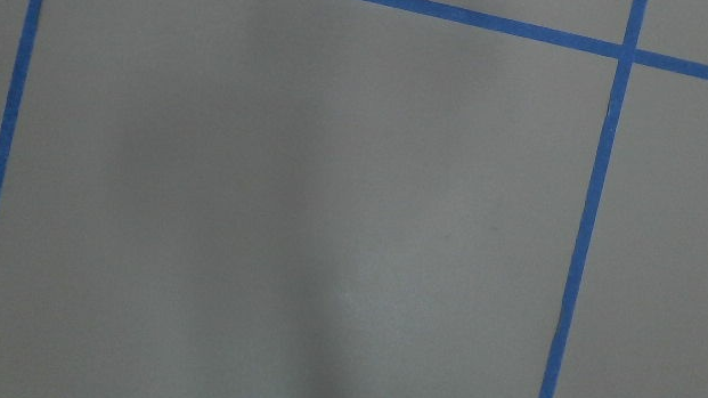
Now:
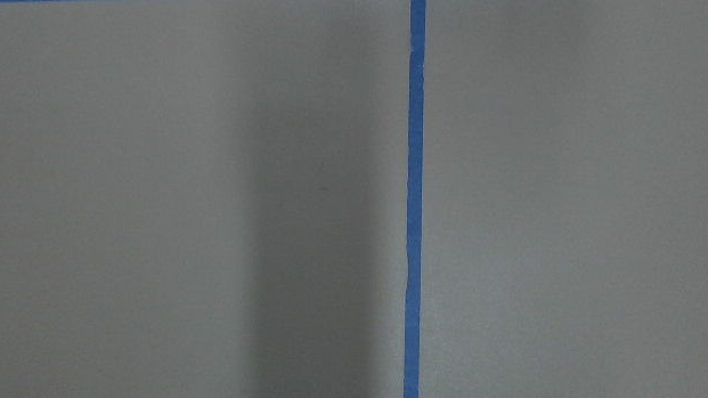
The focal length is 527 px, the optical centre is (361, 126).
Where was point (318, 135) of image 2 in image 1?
[501, 175]
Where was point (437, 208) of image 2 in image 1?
[599, 266]
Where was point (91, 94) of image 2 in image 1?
[267, 82]
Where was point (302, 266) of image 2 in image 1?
[457, 300]
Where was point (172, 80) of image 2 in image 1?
[361, 88]
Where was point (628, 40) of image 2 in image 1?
out of view
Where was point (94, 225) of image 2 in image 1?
[240, 221]
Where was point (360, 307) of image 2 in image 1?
[506, 348]
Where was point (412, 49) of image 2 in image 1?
[608, 112]
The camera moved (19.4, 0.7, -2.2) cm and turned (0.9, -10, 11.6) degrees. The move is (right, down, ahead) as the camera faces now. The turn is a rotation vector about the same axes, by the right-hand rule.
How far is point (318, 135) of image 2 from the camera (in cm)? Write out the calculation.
Match in image 1: (501, 175)
Lens distortion: small
With the camera's turn undone = (501, 175) rotated by (-0.9, 10, -11.6) degrees = (614, 146)
Disparity in x = 614 - 318 = 296 px
Pixels from centre = 614 - 361 = 253 px
Depth = (focal length * move right - pixels from centre * move ahead) / disparity = (527 * 19.4 - 253 * (-2.2)) / 296 = (10223.8 - (-556.6)) / 296 = 10780.4 / 296 = 36.4 cm
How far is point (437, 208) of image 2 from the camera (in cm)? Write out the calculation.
Match in image 1: (599, 266)
Lens distortion: small
With the camera's turn undone = (599, 266) rotated by (-0.9, 10, -11.6) degrees = (749, 224)
Disparity in x = 749 - 437 = 312 px
Pixels from centre = 749 - 361 = 388 px
Depth = (focal length * move right - pixels from centre * move ahead) / disparity = (527 * 19.4 - 388 * (-2.2)) / 312 = (10223.8 - (-853.6)) / 312 = 11077.4 / 312 = 35.5 cm
